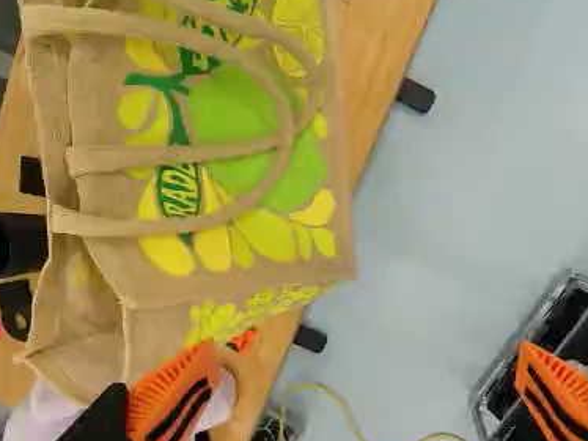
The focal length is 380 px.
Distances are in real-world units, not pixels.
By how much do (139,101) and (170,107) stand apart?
30 millimetres

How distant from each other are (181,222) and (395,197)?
917 mm

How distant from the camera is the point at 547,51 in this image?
1.042 m

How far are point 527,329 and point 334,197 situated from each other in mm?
907

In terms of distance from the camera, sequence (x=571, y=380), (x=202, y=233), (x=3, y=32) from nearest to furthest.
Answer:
(x=571, y=380), (x=202, y=233), (x=3, y=32)

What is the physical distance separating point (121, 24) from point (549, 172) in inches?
44.75

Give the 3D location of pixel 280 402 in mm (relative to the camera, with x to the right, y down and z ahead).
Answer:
(-52, 646, 1304)

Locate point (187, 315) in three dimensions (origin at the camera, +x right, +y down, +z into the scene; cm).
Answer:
(-9.3, 8.6, 35.0)

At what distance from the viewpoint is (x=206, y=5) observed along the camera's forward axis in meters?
0.337

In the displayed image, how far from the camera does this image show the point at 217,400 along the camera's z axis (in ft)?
1.819

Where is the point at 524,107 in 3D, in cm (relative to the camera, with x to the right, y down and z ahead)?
(67.7, -33.7, 106.4)

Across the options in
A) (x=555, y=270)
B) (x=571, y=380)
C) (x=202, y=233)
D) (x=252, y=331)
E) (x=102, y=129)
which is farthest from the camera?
(x=555, y=270)

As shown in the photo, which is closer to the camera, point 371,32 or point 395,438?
point 371,32

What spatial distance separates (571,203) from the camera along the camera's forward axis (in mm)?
1018

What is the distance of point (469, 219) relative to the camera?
1.113 metres

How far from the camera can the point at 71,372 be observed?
1.137ft

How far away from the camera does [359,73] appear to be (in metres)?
0.552

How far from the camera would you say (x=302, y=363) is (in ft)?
4.195

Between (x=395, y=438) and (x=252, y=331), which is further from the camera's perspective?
(x=395, y=438)

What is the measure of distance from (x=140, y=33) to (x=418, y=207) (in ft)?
3.205

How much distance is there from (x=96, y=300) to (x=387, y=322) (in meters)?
0.984

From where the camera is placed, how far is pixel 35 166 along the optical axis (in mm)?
696

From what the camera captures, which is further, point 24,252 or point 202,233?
point 24,252
